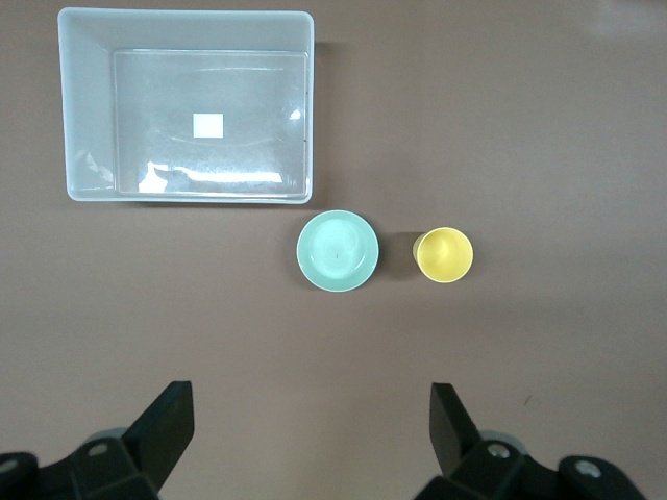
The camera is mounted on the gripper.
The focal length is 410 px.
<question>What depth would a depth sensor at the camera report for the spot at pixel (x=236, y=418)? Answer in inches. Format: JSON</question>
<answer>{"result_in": 25.8}</answer>
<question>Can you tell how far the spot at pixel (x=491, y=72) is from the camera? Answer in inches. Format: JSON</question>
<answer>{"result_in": 23.9}</answer>
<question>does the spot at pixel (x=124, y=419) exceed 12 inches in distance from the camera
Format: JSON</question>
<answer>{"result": true}</answer>
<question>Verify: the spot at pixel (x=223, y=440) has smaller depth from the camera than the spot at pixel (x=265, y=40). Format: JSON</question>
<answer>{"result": false}</answer>
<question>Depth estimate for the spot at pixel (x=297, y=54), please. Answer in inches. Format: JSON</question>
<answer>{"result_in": 23.6}</answer>
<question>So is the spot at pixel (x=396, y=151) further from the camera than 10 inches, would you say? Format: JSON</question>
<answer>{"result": true}</answer>
